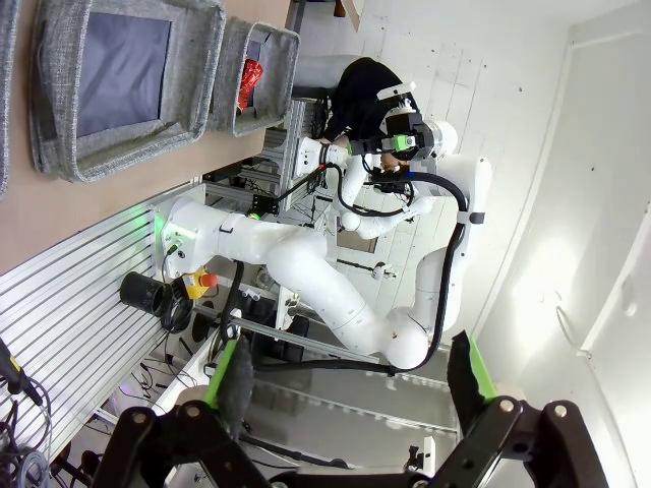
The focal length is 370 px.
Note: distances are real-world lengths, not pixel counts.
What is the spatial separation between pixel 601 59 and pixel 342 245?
290.0cm

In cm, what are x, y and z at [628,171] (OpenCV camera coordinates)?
(186.7, -49.2, 172.0)

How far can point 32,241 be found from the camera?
0.332 m

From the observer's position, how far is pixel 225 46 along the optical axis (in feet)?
1.821

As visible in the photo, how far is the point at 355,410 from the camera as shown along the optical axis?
3103 millimetres

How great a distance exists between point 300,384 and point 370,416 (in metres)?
0.704

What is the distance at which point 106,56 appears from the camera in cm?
35.6

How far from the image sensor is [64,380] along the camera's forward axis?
0.580 metres

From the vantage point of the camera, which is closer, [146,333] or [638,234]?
[146,333]

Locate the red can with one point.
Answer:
(249, 80)

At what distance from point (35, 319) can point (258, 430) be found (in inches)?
104.59

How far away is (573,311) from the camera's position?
211.4 cm

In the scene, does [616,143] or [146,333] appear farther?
[616,143]

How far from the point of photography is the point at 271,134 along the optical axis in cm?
206.7

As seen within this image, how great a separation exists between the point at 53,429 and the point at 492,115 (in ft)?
12.214

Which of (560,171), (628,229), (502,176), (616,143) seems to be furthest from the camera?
(502,176)

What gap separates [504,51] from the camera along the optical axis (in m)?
2.867

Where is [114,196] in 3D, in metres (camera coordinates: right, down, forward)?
(-0.313, -0.078, 0.472)
